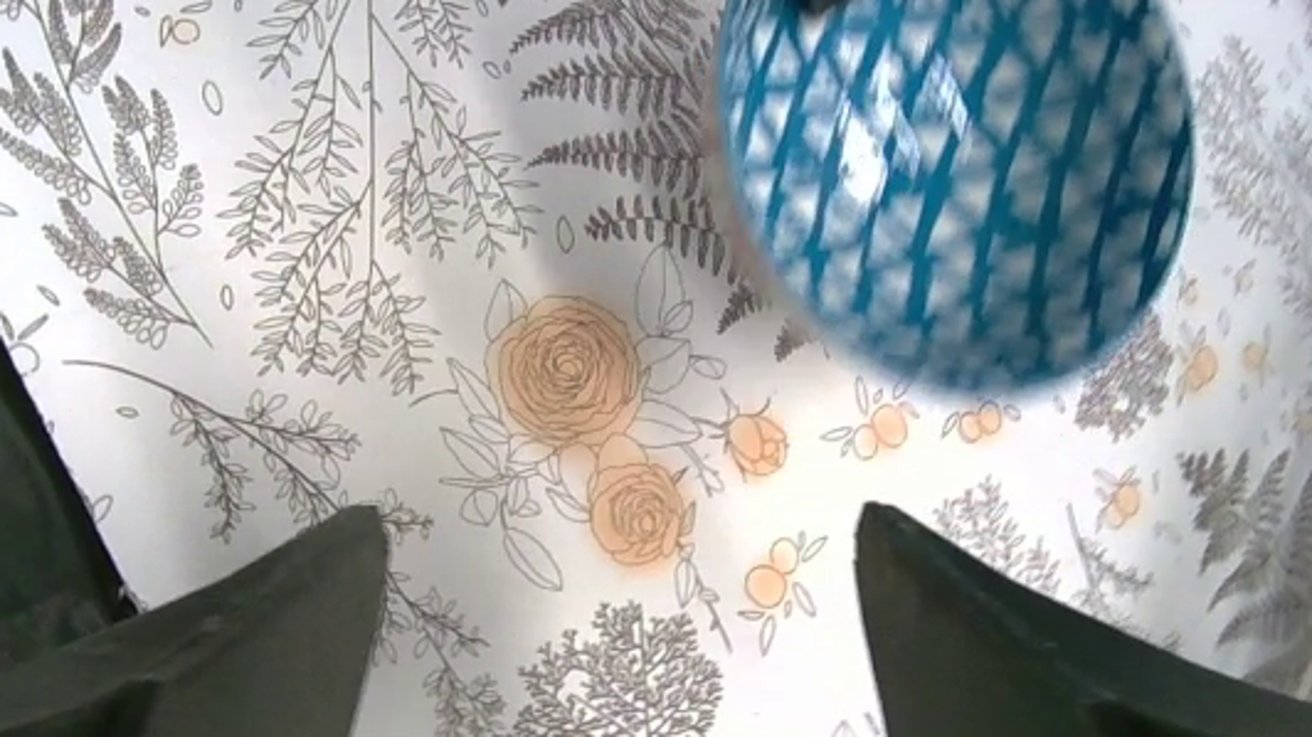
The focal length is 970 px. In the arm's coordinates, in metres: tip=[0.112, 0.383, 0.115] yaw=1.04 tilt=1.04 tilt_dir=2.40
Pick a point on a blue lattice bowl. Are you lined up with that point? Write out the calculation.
Blue lattice bowl: pixel (958, 149)
Going straight down, the gripper lands at: (491, 530)
Error right in the image ≈ 0.108 m
Error up in the image ≈ 0.096 m
Image right, in the arm's axes = (cos(yaw), sin(yaw)) = (cos(1.04), sin(1.04)) = (0.506, 0.862)
Image up, in the arm's axes = (-sin(yaw), cos(yaw)) = (-0.862, 0.506)
Move = error right · image right + error up · image up = 0.108 · (0.506, 0.862) + 0.096 · (-0.862, 0.506) = (-0.028, 0.142) m
New position = tip + move = (0.112, 0.383) + (-0.028, 0.142) = (0.084, 0.525) m
Distance to move = √((-0.028)² + 0.142²) = 0.145 m
Lined up (within 0.02 m)? 0.145 ≥ 0.02, so no
